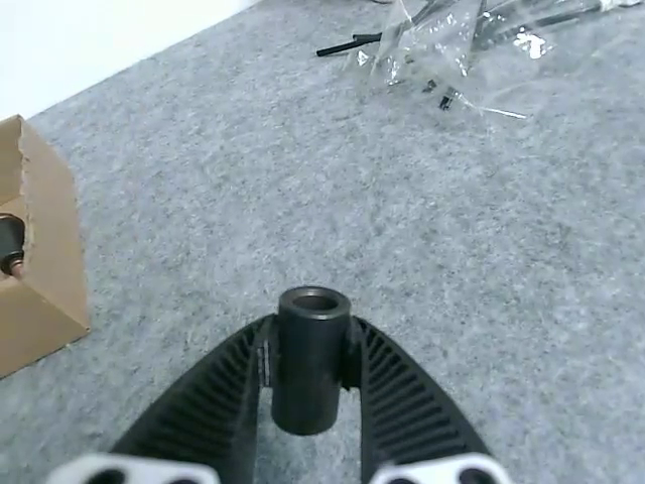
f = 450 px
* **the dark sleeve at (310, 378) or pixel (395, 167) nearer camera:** The dark sleeve at (310, 378).
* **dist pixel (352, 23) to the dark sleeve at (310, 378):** 33 cm.
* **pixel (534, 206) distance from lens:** 22 cm.
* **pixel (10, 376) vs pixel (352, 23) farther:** Pixel (352, 23).
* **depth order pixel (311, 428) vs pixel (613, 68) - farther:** Pixel (613, 68).
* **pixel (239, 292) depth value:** 23 cm.
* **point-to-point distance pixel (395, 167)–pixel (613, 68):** 15 cm.
